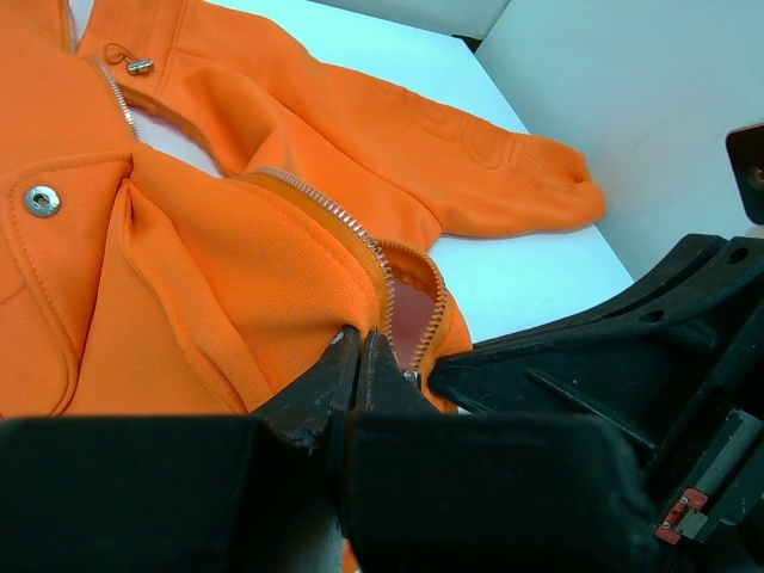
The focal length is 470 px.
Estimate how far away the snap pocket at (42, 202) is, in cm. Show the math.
True size ~ 1.3 cm
Edge pixels: (42, 186), (42, 216)
Size in pixels = 216 - 186 = 30 px
Depth = focal length * true size / size in pixels = 470 * 1.3 / 30 = 20.4 cm
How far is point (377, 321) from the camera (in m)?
0.14
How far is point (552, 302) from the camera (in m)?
0.55
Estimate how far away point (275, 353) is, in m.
0.16
